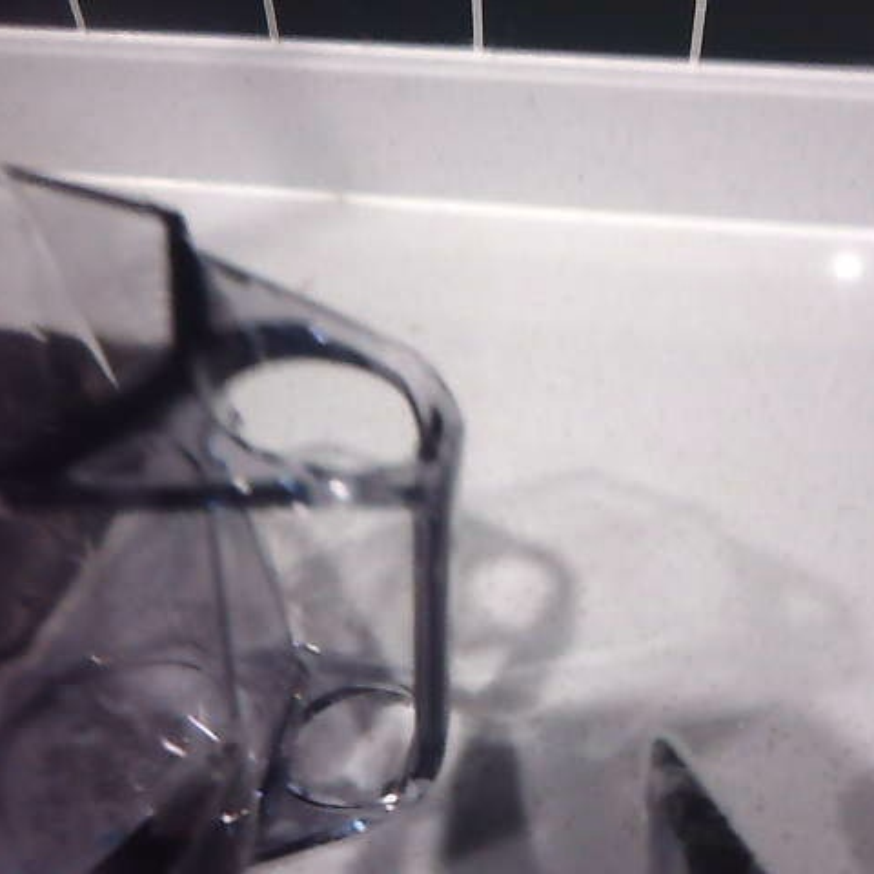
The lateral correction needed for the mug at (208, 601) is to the left.
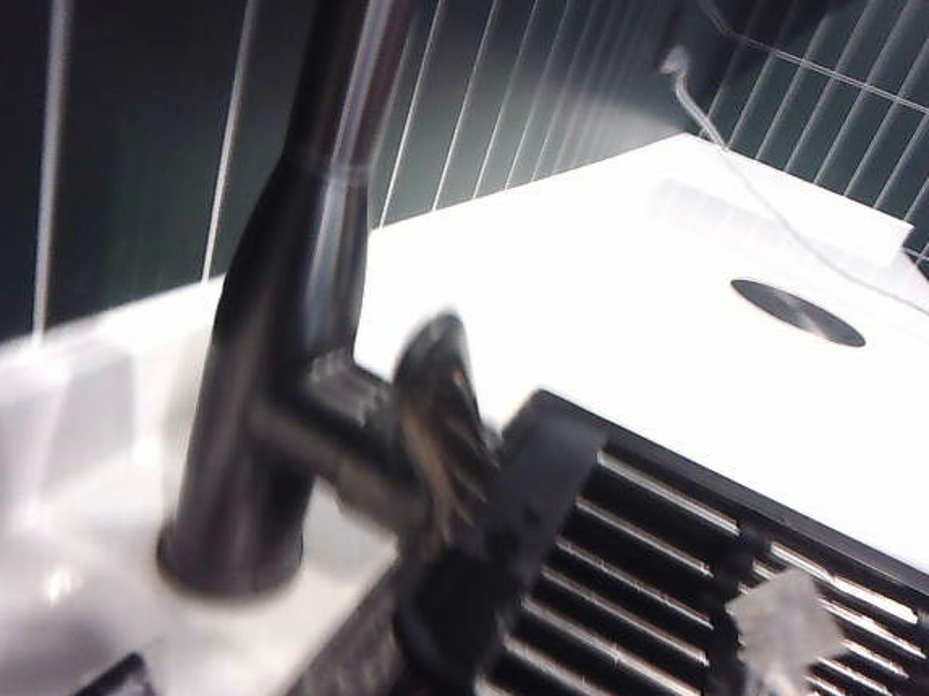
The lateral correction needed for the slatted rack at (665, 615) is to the right.
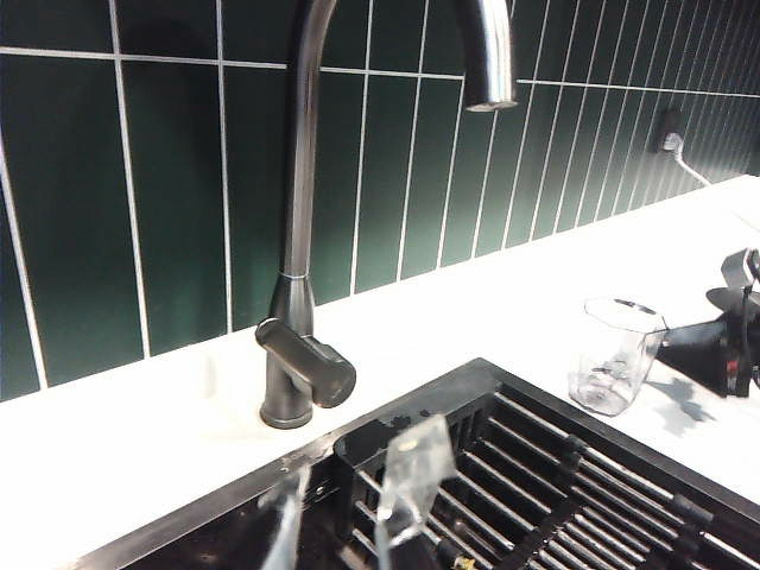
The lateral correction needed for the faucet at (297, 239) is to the left.
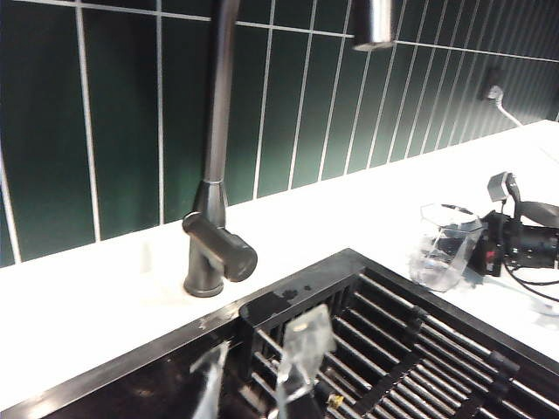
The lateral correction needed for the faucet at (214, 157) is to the left.
